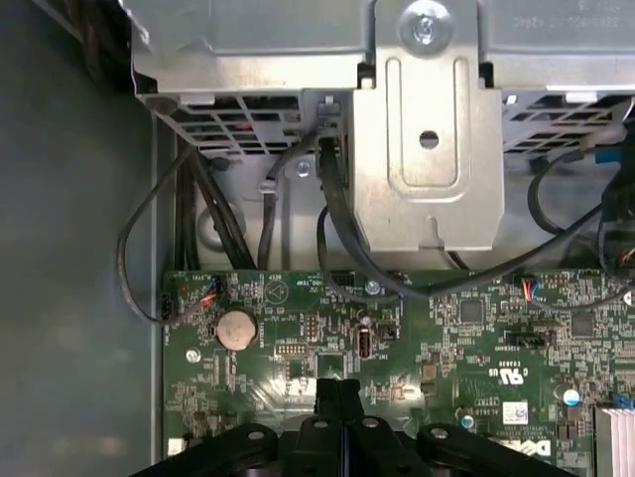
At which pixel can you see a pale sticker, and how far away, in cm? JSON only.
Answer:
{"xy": [515, 409], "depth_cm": 20.3}

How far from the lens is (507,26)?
127 millimetres

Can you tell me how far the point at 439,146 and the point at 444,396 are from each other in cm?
13.8

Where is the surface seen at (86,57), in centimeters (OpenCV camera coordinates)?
(-7.9, -6.4, 13.5)

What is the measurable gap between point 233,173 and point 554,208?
0.602ft

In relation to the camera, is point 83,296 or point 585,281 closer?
point 83,296

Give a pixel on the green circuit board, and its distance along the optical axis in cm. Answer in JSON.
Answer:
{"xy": [299, 329], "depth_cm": 20.6}

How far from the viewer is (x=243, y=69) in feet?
0.426

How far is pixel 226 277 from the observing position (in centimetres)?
20.8

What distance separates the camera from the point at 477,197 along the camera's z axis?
0.125 meters

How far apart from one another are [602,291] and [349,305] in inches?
5.25

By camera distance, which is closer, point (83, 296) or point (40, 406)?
point (40, 406)

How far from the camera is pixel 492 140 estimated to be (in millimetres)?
126

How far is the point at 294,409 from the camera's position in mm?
202

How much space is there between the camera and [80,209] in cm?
14.2

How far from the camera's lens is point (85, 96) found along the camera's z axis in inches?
5.71

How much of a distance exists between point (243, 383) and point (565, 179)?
0.211 metres

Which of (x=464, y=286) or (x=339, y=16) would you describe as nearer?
(x=339, y=16)

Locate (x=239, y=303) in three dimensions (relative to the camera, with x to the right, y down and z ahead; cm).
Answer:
(-4.0, 3.2, 20.7)
